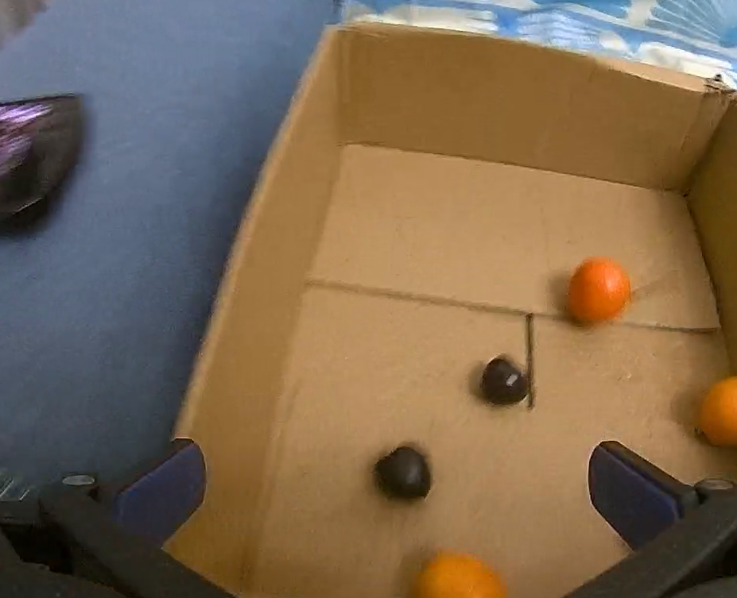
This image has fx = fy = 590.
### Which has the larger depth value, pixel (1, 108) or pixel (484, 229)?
Pixel (484, 229)

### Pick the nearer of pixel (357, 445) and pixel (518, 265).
Pixel (357, 445)

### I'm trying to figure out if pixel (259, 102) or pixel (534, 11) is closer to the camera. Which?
Pixel (259, 102)

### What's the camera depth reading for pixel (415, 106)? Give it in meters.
Roughly 0.392 metres

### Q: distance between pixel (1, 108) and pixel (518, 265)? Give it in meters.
Roughly 0.306 metres

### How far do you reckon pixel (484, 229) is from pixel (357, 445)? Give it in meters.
Roughly 0.169 metres

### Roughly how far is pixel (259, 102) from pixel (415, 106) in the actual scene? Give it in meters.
Roughly 0.109 metres

